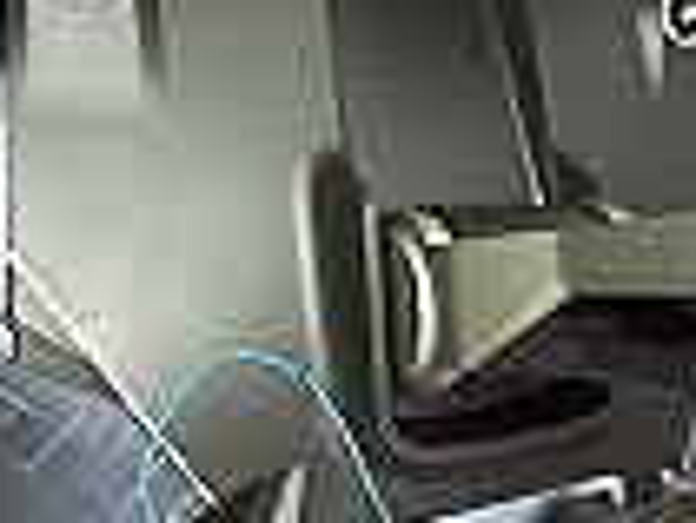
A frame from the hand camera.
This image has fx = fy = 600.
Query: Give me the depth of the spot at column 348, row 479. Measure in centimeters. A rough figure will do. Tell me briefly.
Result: I'd estimate 40 cm.
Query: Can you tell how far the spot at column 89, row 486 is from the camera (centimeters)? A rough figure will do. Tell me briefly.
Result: Estimated at 65 cm.
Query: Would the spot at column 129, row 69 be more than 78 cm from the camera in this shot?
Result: No
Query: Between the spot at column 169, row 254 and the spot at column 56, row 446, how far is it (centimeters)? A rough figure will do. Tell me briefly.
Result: 38 cm
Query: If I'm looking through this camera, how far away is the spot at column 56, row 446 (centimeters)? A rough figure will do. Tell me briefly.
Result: It's 64 cm away.
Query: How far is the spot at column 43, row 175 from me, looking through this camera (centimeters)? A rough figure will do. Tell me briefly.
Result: Its depth is about 37 cm.
